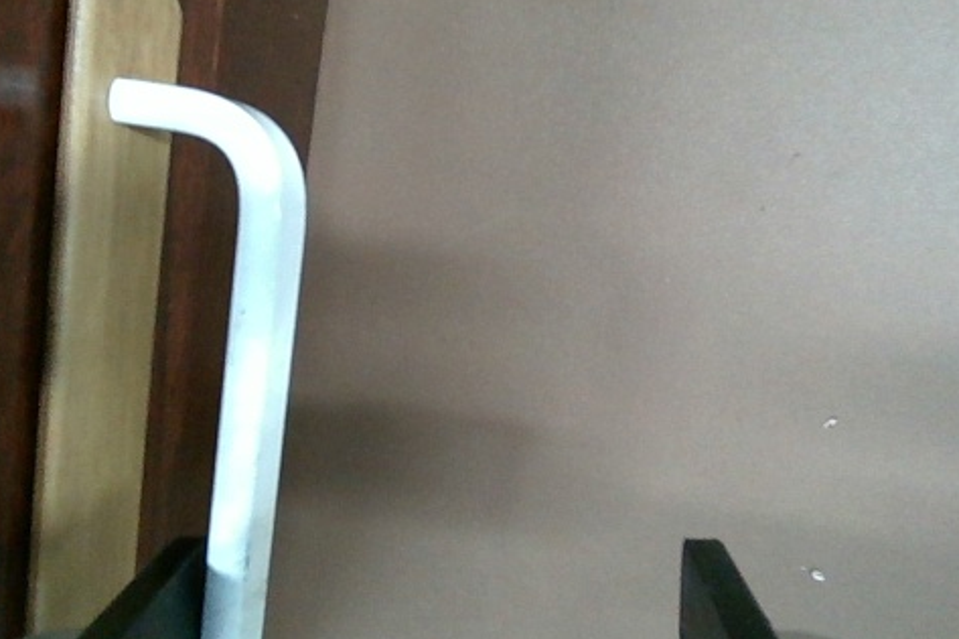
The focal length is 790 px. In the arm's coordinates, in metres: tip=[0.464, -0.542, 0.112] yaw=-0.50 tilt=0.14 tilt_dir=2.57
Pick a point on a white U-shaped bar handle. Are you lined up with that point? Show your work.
White U-shaped bar handle: pixel (256, 147)
Where the gripper would land: (516, 429)
Gap right in the picture ≈ -0.025 m
Gap up in the picture ≈ 0.088 m
Picture right, in the arm's axes = (cos(yaw), sin(yaw)) = (cos(-0.50), sin(-0.50)) = (0.878, -0.479)
Picture up, in the arm's axes = (-sin(yaw), cos(yaw)) = (0.479, 0.878)
Move = gap right × picture right + gap up × picture up = -0.025 × (0.878, -0.479) + 0.088 × (0.479, 0.878) = (0.020, 0.089) m
Target = tip + move = (0.464, -0.542) + (0.020, 0.089) = (0.484, -0.453) m
Length of the move = √(0.020² + 0.089²) = 0.091 m
Lined up (within 0.02 m)? 0.091 ≥ 0.02, so no
